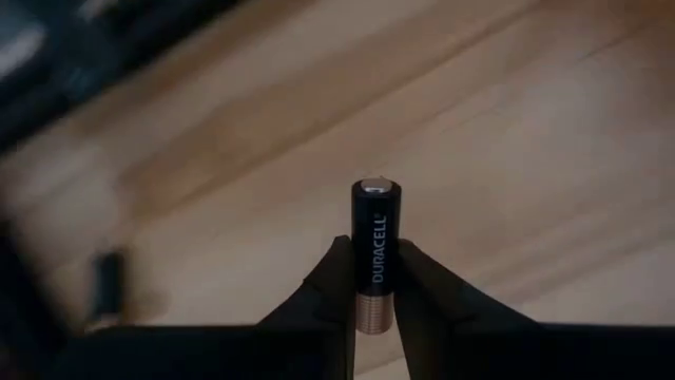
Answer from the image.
<question>Looking at this photo, what's the depth of the Duracell battery seen at (375, 248) (millimeters)? Number only.</question>
<answer>88</answer>
<question>how far away is the spot at pixel (326, 90) from the camera in this shot
I need it in millimeters. Number only.</question>
<answer>154</answer>
<question>Please tell me the depth of the spot at pixel (361, 319) as seen from the camera. I need it in millimeters. Number only.</question>
<answer>92</answer>
